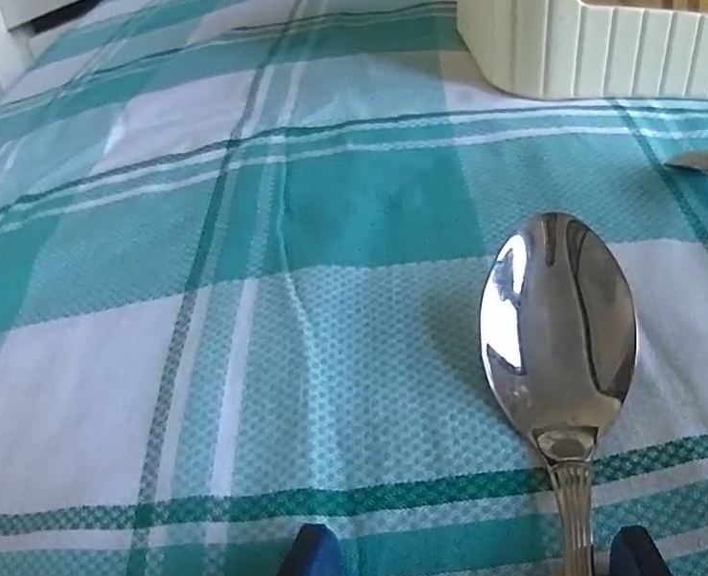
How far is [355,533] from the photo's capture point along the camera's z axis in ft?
0.399

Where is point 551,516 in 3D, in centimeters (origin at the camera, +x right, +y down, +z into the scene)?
(4.2, 4.9, 11.6)

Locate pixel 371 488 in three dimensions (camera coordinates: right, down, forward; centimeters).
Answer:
(0.3, 4.5, 12.9)

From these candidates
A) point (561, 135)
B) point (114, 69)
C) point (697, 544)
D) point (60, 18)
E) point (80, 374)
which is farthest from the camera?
point (60, 18)

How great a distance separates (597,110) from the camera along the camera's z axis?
0.241m

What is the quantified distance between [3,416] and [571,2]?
0.865 ft

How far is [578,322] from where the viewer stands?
135 millimetres

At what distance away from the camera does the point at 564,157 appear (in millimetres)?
214

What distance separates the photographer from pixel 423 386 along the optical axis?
0.484ft

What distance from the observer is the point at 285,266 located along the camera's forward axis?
0.623 ft

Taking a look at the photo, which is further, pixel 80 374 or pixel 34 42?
pixel 34 42

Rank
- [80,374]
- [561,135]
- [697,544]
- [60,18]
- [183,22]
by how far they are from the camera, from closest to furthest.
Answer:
1. [697,544]
2. [80,374]
3. [561,135]
4. [183,22]
5. [60,18]

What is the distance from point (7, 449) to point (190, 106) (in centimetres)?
20.3

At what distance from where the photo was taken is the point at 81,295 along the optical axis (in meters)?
0.201

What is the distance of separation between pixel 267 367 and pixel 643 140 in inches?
6.94

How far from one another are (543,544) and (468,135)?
0.560ft

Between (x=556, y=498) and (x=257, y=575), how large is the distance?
6.9 centimetres

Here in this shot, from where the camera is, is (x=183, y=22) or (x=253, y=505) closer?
(x=253, y=505)

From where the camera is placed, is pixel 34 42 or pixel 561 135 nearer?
pixel 561 135

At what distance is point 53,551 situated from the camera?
0.129m

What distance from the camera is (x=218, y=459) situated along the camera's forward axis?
141 mm

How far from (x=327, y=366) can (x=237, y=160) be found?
4.94 inches

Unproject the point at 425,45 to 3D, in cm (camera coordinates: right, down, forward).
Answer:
(3.4, -13.8, 31.4)
